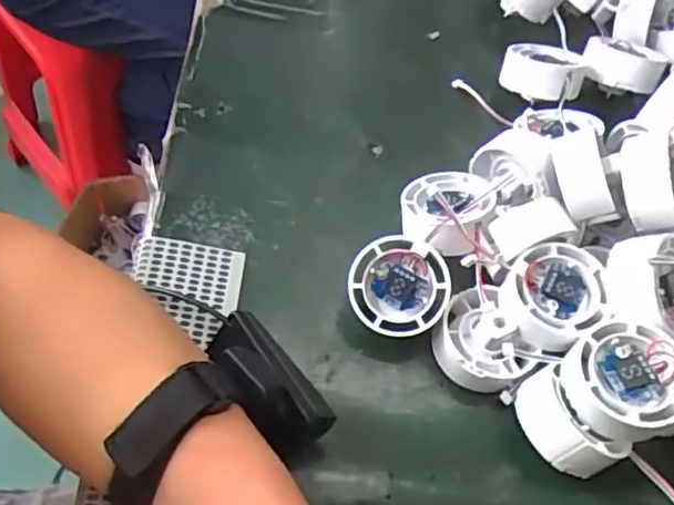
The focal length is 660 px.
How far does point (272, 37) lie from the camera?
48.6 centimetres

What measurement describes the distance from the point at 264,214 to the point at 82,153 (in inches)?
29.19

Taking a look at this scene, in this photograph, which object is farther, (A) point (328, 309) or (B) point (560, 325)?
(A) point (328, 309)

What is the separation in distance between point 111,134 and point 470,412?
0.825m

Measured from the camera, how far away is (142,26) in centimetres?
81.1

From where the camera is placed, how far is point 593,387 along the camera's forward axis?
0.317 m

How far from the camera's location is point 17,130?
1141mm

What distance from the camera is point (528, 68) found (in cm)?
45.5

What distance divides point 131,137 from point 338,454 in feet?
2.671

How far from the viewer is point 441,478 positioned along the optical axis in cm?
33.5

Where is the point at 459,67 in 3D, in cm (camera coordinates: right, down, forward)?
(8.8, -13.4, 48.3)

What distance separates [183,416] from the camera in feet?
0.870

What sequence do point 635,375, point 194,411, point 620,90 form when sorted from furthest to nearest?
point 620,90
point 635,375
point 194,411

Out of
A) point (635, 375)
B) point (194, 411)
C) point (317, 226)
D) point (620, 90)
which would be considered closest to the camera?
point (194, 411)

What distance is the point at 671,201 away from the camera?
0.382m

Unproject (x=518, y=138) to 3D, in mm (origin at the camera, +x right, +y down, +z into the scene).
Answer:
(109, -69, 409)

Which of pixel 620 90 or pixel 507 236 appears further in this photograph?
pixel 620 90

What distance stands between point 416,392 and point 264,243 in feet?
0.409

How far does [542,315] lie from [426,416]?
0.081 metres

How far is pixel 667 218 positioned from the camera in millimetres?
378

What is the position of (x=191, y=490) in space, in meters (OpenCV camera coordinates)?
(-0.056, 0.091, 0.251)

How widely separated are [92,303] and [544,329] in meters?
0.225

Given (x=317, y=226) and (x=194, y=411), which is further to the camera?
(x=317, y=226)
